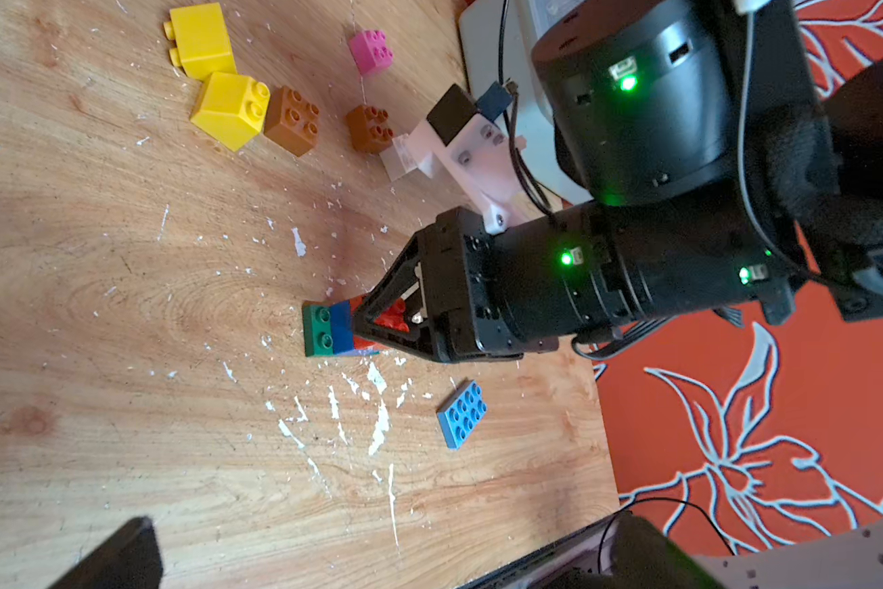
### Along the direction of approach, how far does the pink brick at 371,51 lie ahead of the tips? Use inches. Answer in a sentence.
Looking down the gripper's axis, the fingertips are behind the pink brick at 371,51 by 15.6 inches.

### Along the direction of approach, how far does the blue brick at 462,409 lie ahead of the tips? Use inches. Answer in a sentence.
Looking down the gripper's axis, the fingertips are behind the blue brick at 462,409 by 9.9 inches.

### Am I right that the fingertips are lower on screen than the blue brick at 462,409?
Yes.

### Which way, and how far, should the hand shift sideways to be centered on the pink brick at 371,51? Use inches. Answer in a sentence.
To be in line with the pink brick at 371,51, the fingertips should slide 0.3 inches left.

